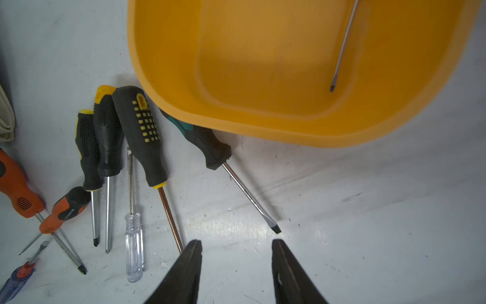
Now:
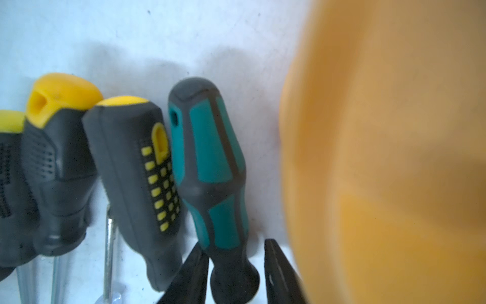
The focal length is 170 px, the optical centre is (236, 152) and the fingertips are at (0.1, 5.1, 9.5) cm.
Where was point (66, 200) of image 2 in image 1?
[109, 140]
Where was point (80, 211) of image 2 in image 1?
[116, 150]
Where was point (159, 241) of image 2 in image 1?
[145, 148]
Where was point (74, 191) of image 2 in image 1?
[112, 135]
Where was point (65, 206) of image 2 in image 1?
[110, 144]
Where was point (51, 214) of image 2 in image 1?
[104, 149]
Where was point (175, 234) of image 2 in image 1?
[156, 149]
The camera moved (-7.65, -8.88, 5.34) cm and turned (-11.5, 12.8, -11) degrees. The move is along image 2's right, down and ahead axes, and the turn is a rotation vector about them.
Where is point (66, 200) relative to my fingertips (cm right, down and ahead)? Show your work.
Match in image 1: (109, 140)
Lens distortion: small
Corrected for the turn = (109, 140) rotated by (11.5, -12.8, 11) degrees = (36, 61)
Parallax in y = 61 - 200 = -139 px
Pixels from centre = 61 - 152 = -91 px
Depth = (focal length · move down - pixels from centre · move ahead) / parallax = (170 · (-8.88) - (-91) · 5.34) / (-139) = (-1509.6 - (-485.94)) / (-139) = -1023.66 / (-139) = 7.4 cm
Right of the camera = (x - centre x) · depth / focal length = (66 - 236) · 7.4 / 170 = -7.4 cm
Down from the camera = (y - centre y) · depth / focal length = (200 - 152) · 7.4 / 170 = 2.1 cm
From the fingertips = (right, down, depth) - fingertips = (-7.4, 2.1, 7.4) - (0.1, 5.1, 9.5) = (-7.5, -3.0, -2.1) cm
Between the fingers? no
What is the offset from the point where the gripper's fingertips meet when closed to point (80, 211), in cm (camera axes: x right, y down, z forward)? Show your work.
Match in image 1: (116, 150)
Lens distortion: small
Corrected for the turn = (116, 150) rotated by (11.5, -12.8, 11) degrees = (47, 77)
Parallax in y = 77 - 211 = -134 px
Pixels from centre = 77 - 152 = -75 px
Depth = (focal length · move down - pixels from centre · move ahead) / parallax = (170 · (-8.88) - (-75) · 5.34) / (-134) = (-1509.6 - (-400.5)) / (-134) = -1109.1 / (-134) = 8.3 cm
Right of the camera ≈ -7.6 cm
Down from the camera ≈ 2.7 cm
From the fingertips = (right, down, depth) - fingertips = (-7.6, 2.7, 8.3) - (0.1, 5.1, 9.5) = (-7.7, -2.4, -1.2) cm
Between the fingers? no
